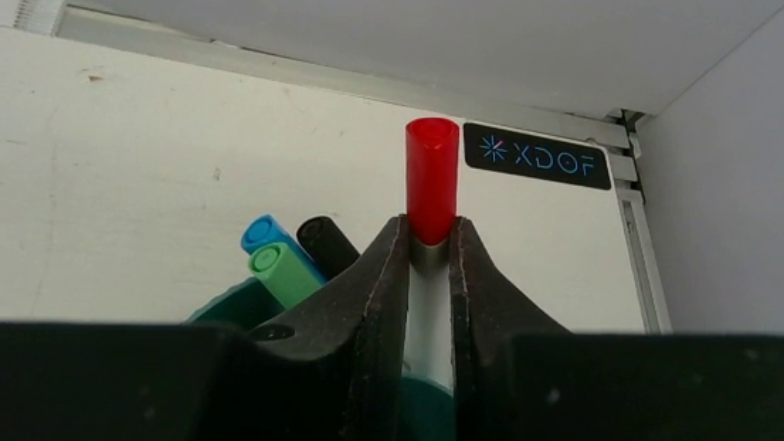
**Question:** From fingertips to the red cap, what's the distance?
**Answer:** Approximately 3 cm.

